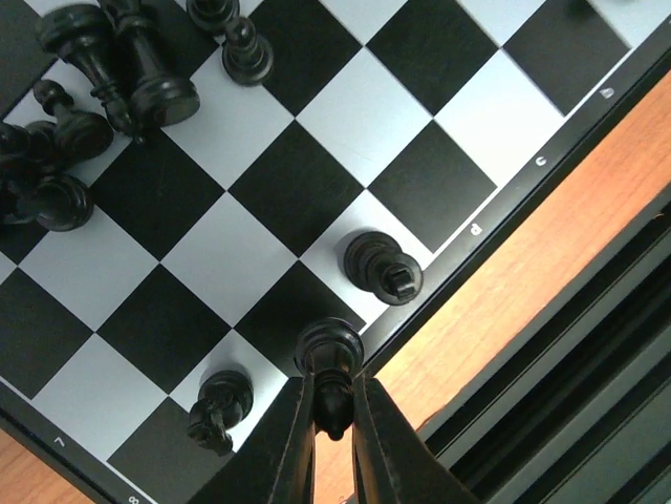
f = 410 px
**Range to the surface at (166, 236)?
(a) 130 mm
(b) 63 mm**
a

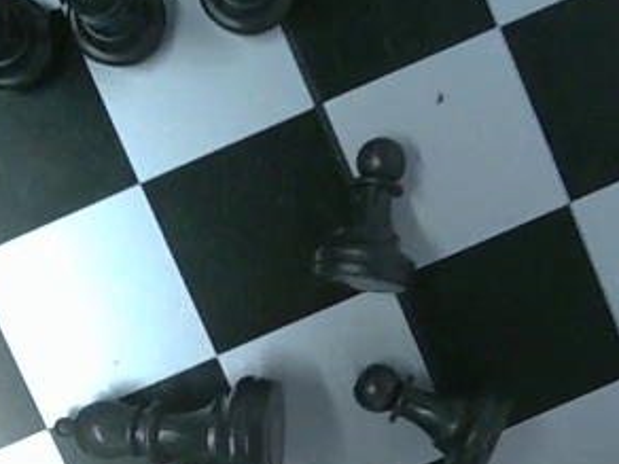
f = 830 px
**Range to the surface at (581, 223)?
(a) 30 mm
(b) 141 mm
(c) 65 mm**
b

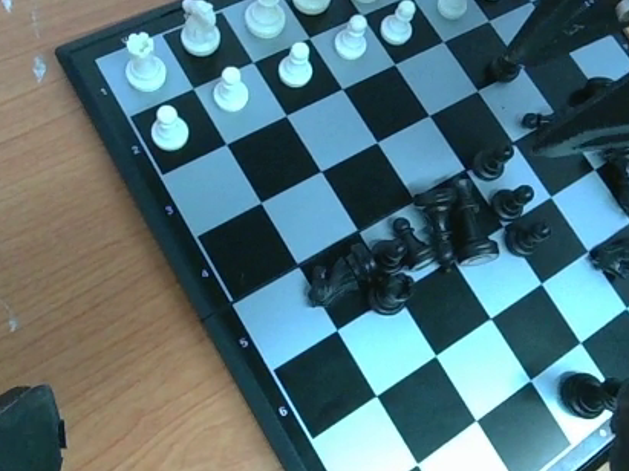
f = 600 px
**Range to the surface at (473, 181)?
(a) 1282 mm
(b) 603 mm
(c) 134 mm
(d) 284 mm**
d

